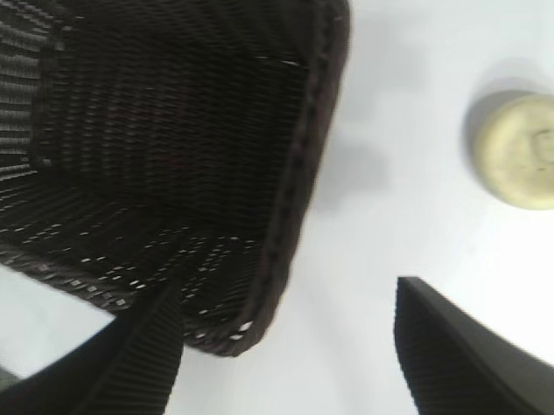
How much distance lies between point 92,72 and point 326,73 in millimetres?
229

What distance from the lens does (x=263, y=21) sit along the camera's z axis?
0.24m

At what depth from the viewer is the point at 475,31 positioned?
27.5 cm

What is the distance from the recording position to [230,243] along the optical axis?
0.30 metres

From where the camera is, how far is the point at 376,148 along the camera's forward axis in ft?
0.97

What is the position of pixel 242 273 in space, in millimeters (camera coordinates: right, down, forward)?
(-20, 38, 263)

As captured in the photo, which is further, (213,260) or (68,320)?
(68,320)

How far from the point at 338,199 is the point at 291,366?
0.394 feet

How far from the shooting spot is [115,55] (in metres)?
0.34

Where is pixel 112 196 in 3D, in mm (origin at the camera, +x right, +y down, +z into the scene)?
(-121, -8, 334)

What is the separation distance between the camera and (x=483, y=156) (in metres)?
0.25

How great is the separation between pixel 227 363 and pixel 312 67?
22.6 cm

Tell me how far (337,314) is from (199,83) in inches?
7.40

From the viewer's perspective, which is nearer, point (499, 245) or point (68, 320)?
point (499, 245)

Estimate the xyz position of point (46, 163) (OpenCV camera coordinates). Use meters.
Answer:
(-0.182, -0.035, 0.359)

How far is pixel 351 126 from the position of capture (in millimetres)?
300

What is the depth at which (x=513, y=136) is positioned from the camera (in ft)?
0.78

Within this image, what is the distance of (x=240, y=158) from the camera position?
31.2 cm

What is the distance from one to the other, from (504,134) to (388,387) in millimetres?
172

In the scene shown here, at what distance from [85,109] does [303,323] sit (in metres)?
0.23
